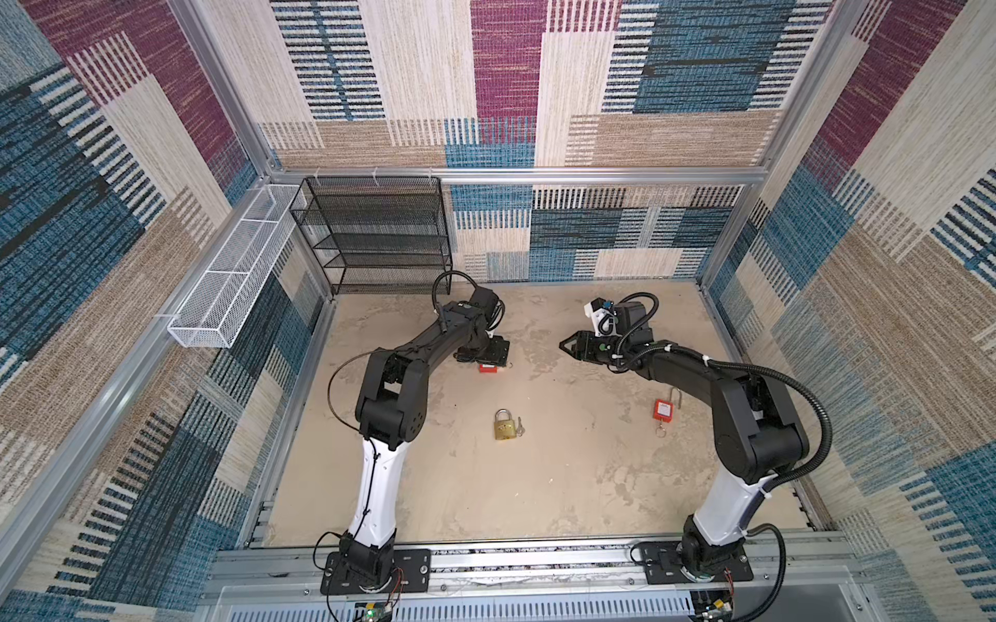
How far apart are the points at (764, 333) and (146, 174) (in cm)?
133.3
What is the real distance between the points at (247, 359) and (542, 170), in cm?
82.4
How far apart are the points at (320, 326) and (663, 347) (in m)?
0.973
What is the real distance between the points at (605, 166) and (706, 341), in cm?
55.2
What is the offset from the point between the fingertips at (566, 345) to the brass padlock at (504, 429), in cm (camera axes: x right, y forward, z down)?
-15.1, -4.7, 19.2
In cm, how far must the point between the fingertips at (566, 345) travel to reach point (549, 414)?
17.1
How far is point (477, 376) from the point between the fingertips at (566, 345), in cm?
24.5
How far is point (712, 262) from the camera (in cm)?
121.6
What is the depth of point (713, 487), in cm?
60.8
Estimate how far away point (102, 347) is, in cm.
55.7
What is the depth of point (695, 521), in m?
0.661
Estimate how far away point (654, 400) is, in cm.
97.6
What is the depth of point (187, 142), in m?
0.722
